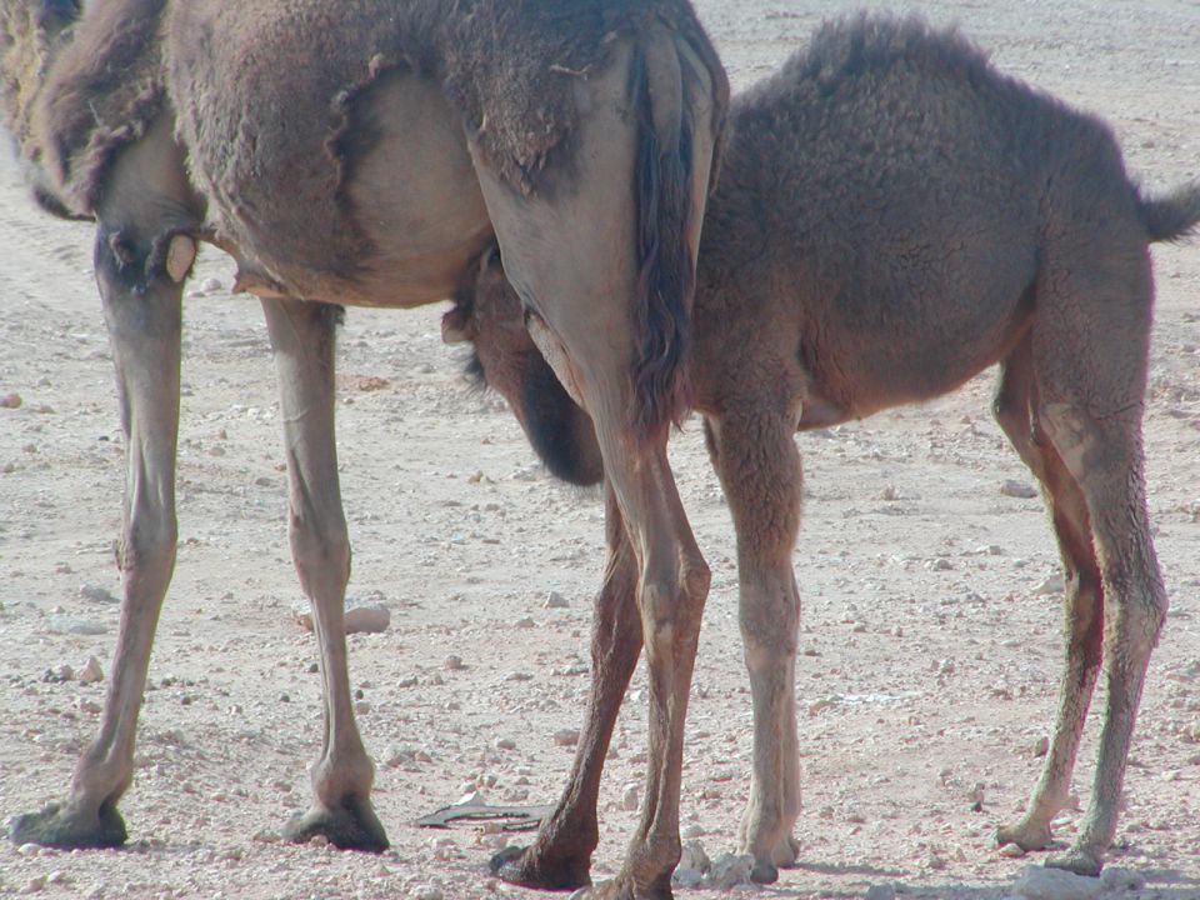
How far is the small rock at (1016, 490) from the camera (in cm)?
2300.0
